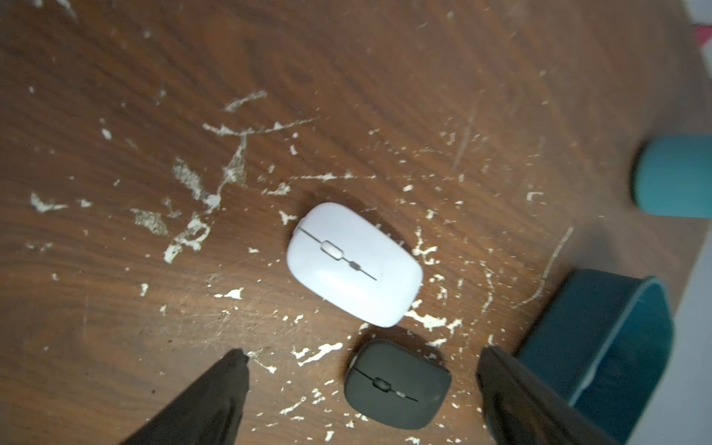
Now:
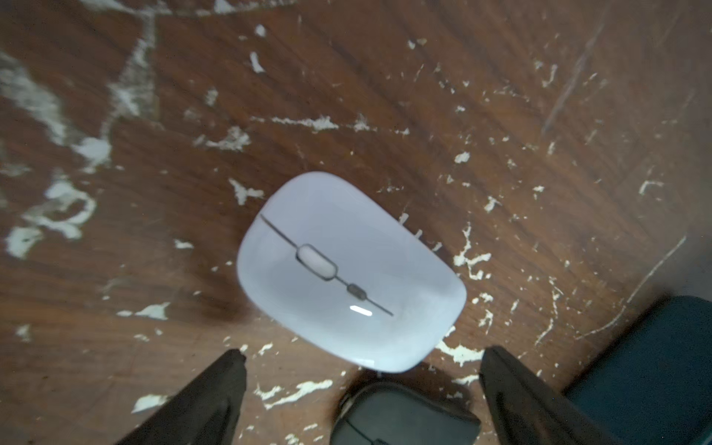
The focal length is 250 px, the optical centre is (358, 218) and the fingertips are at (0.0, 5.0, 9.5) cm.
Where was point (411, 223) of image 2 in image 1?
[383, 228]
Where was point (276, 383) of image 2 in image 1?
[305, 345]
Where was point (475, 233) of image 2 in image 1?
[423, 233]
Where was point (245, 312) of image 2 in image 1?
[286, 293]
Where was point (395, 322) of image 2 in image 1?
[378, 284]
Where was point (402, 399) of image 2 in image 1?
[390, 348]
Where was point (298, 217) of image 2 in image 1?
[320, 226]
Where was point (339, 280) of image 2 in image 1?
[344, 260]
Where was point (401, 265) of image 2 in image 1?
[379, 251]
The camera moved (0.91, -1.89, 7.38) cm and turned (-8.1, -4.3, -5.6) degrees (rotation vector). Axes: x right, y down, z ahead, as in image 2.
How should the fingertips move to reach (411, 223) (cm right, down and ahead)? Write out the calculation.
In image 1: (383, 228)
Lens distortion: small
Corrected for the turn = (383, 228) rotated by (8.1, 4.3, 5.6) degrees = (403, 196)
Parallax in y = 196 - 223 = -27 px
Pixels from centre = 196 - 218 = -22 px
Depth = (focal length × move down - pixels from centre × move ahead) / parallax = (250 × (-1.89) - (-22) × 7.38) / (-27) = (-472.5 - (-162.36)) / (-27) = -310.14 / (-27) = 11.5 cm
Right of the camera = (x - centre x) × depth / focal length = (411 - 358) × 11.5 / 250 = 2.4 cm
Down from the camera = (y - centre y) × depth / focal length = (223 - 218) × 11.5 / 250 = 0.2 cm
From the fingertips = (right, down, depth) - fingertips = (2.4, 0.2, 11.5) - (0.0, 5.0, 9.5) = (2.4, -4.8, 2.0) cm
Is that point where the fingertips would close? no
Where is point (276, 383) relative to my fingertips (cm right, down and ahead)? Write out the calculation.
In image 1: (305, 345)
Lens distortion: small
Corrected for the turn = (305, 345) rotated by (8.1, 4.3, 5.6) degrees = (317, 298)
Parallax in y = 298 - 383 = -85 px
Pixels from centre = 298 - 218 = 80 px
Depth = (focal length × move down - pixels from centre × move ahead) / parallax = (250 × (-1.89) - 80 × 7.38) / (-85) = (-472.5 - 590.4) / (-85) = -1062.9 / (-85) = 12.5 cm
Right of the camera ≈ -4.1 cm
Down from the camera ≈ 7.7 cm
From the fingertips = (right, down, depth) - fingertips = (-4.1, 7.7, 12.5) - (0.0, 5.0, 9.5) = (-4.1, 2.7, 3.0) cm
Is that point where the fingertips would close? no
